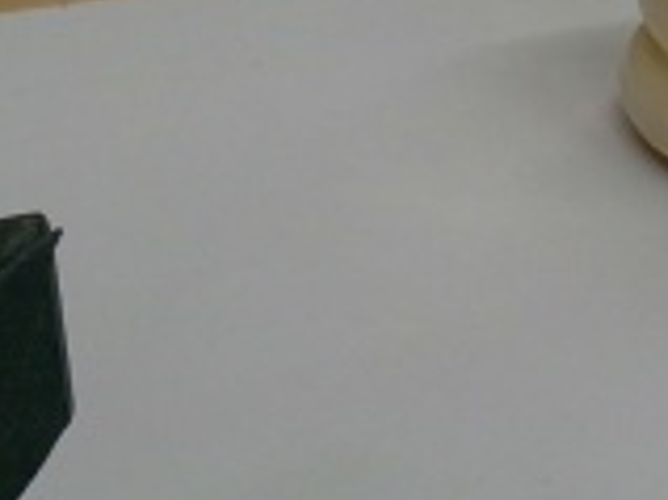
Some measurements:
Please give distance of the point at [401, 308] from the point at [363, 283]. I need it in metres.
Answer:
0.014 metres
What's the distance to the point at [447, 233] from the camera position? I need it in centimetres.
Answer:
26.3 centimetres
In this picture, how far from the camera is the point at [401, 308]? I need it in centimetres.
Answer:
23.8 centimetres
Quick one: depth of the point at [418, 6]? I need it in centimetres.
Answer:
37.8 centimetres
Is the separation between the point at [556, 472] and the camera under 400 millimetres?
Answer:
yes
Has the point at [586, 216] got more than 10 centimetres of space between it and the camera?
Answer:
yes
